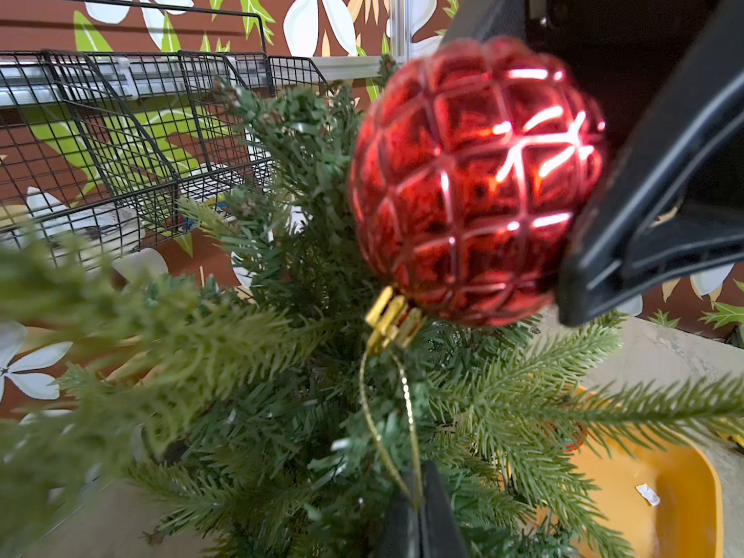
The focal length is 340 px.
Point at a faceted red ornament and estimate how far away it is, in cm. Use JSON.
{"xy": [478, 164], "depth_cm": 5.3}
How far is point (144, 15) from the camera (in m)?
0.350
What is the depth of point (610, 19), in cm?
9.4
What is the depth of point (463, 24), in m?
0.092
